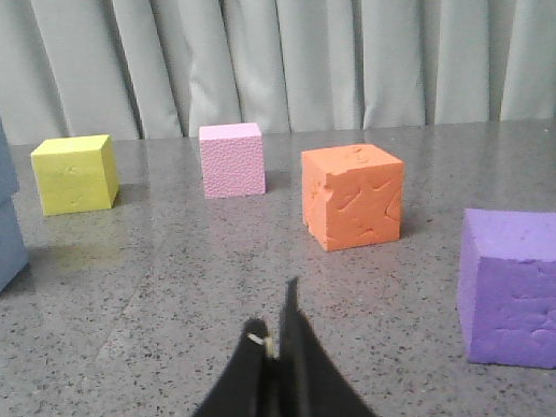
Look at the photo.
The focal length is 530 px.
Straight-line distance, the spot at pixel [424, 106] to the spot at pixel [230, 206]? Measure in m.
Just about 0.382 m.

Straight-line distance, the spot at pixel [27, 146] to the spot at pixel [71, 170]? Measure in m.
Just about 0.339 m.

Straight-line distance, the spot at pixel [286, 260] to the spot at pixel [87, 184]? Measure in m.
Just about 0.223 m.

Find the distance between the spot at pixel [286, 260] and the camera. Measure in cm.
It's roughly 38.3 cm from the lens.

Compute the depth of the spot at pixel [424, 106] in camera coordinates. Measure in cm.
Roughly 74.8 cm.

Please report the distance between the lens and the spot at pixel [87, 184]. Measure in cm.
It's 49.3 cm away.

